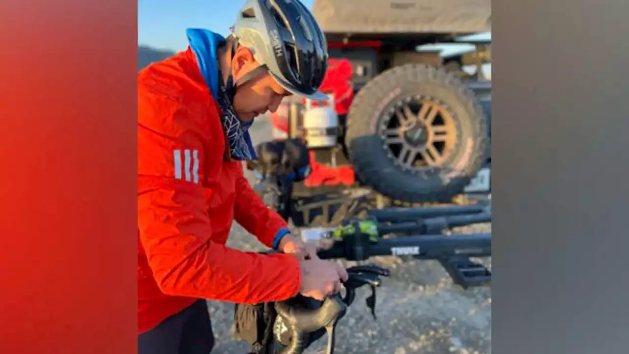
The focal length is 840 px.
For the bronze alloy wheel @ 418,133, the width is 41.1 cm.
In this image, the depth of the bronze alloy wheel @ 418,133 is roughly 442.5 cm.
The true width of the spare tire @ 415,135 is 75.0 cm.
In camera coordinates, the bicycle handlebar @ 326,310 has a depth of 218.4 cm.
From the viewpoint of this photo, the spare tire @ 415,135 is 442.5 cm away.
